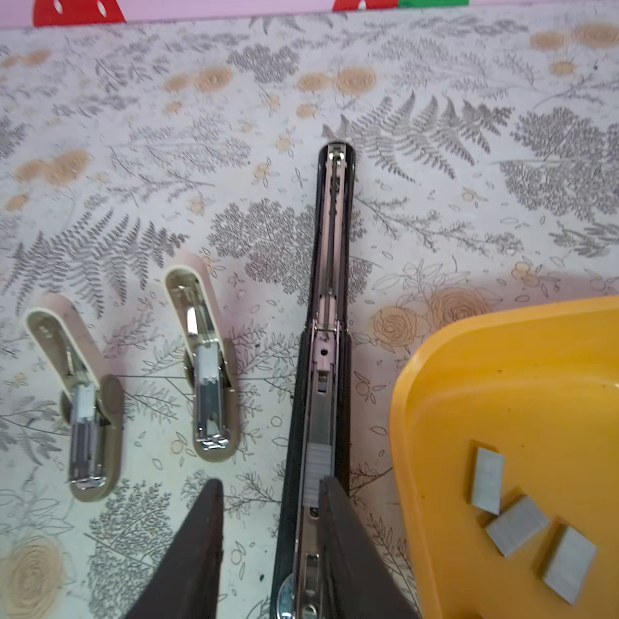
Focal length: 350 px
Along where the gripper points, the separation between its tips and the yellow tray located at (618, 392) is 8 centimeters.
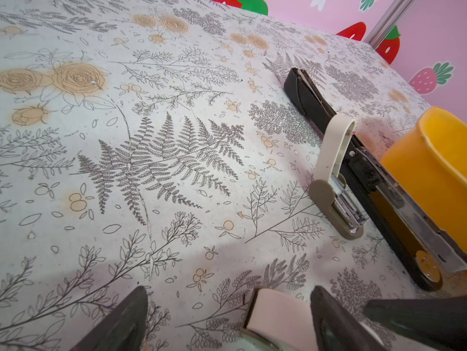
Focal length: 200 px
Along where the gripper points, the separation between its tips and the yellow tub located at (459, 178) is 11 centimeters.
